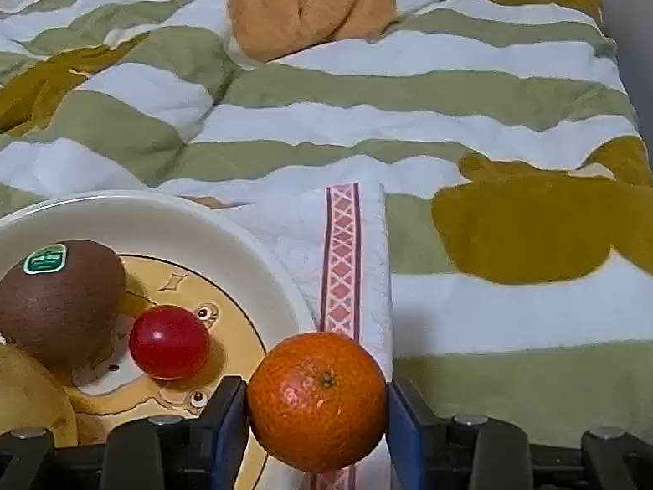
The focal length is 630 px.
**Question:** Guess how far the cream plate is from the lens.
(a) 20.3 cm
(b) 28.7 cm
(c) 14.4 cm
(d) 40.7 cm
**Answer:** (b) 28.7 cm

**Question:** narrower than 6 cm, the red cherry tomato?
(a) Yes
(b) No
**Answer:** (a) Yes

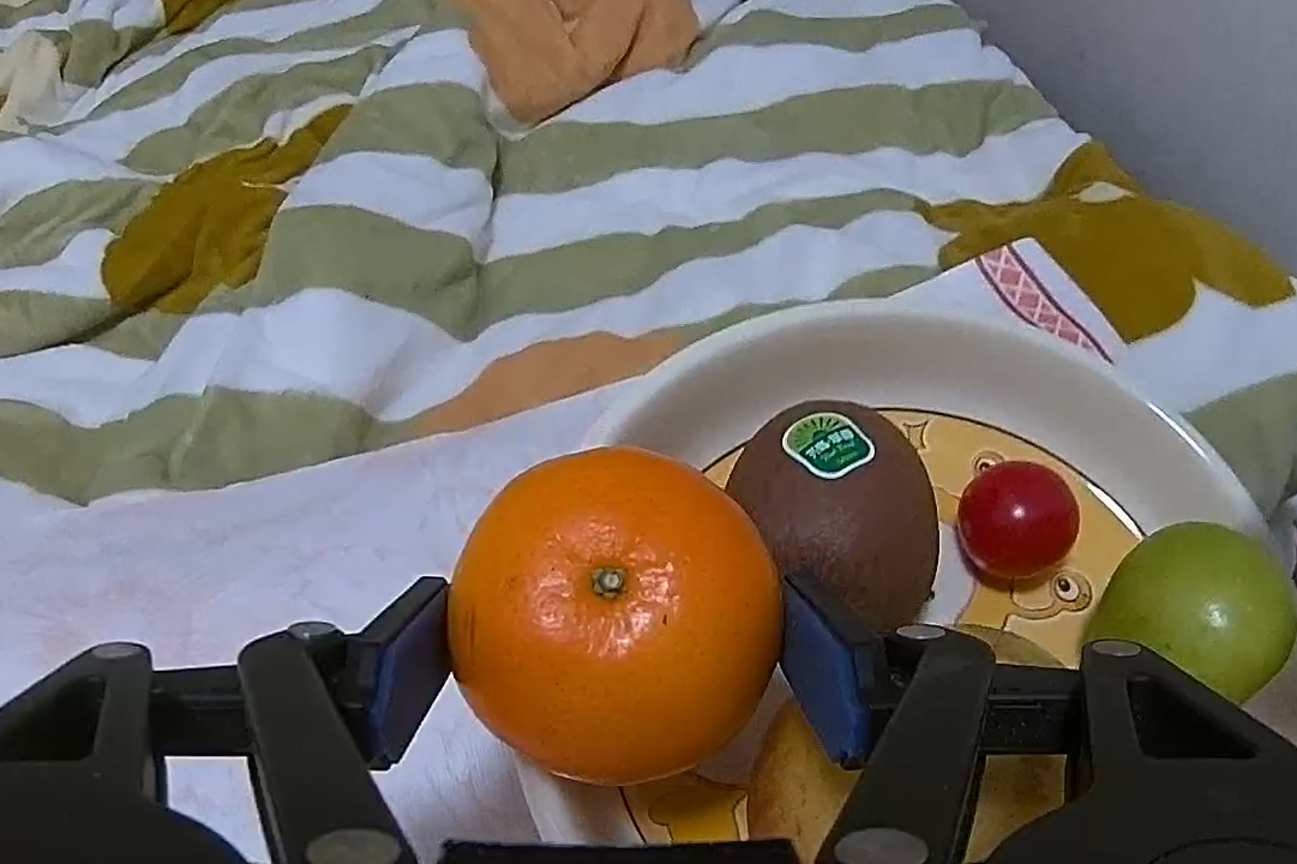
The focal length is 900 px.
**Question:** Guess how far the large orange at (613,592) is from the lens.
(a) 22.6 cm
(b) 39.8 cm
(c) 12.8 cm
(d) 70.3 cm
**Answer:** (c) 12.8 cm

**Question:** narrower than 9 cm, the large orange at (613,592)?
(a) Yes
(b) No
**Answer:** (a) Yes

